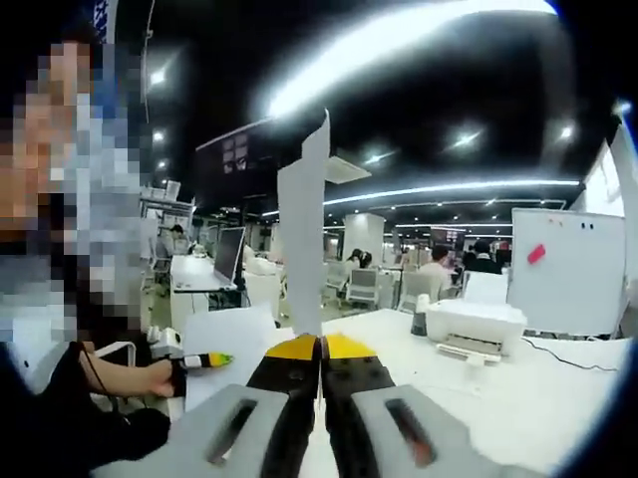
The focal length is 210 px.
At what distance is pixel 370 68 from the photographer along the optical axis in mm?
1447

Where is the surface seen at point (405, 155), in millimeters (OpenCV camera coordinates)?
(1343, -1358, 2927)

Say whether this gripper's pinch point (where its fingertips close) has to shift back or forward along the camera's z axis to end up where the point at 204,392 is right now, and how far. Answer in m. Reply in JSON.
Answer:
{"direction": "forward", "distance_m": 0.141}

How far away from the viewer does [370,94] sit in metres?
1.818

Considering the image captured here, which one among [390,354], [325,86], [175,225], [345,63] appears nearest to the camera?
[390,354]

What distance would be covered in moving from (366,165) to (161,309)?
386.6 centimetres

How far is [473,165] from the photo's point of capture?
8.737ft

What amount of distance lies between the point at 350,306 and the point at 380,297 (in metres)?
0.542

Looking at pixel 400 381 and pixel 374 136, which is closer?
pixel 400 381

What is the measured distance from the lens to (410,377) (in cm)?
44.4

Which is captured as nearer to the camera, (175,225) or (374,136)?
(374,136)

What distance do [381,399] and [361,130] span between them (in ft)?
9.773

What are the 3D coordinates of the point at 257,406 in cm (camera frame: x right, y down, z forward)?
(-1.9, 5.0, 4.7)

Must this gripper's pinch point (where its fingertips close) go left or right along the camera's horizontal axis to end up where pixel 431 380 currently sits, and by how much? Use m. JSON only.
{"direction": "right", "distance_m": 0.287}

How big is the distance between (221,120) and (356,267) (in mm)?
2979

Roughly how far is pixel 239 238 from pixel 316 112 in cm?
214.7

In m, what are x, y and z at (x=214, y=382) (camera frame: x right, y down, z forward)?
(-0.198, 0.266, 0.292)

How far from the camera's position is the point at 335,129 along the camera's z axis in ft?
8.441

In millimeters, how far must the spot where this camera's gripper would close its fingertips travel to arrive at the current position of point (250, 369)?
310

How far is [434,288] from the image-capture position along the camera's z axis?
193.4 centimetres

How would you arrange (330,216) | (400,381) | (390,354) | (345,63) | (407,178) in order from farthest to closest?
(330,216) → (407,178) → (345,63) → (390,354) → (400,381)

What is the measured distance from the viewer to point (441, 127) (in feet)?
6.858

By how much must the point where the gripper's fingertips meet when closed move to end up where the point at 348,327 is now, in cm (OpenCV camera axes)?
(11.2, 32.0, 73.5)

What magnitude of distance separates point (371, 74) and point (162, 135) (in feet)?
10.818

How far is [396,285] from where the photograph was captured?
362.0cm

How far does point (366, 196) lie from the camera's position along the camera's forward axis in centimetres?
462.7

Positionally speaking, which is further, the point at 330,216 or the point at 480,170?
the point at 330,216
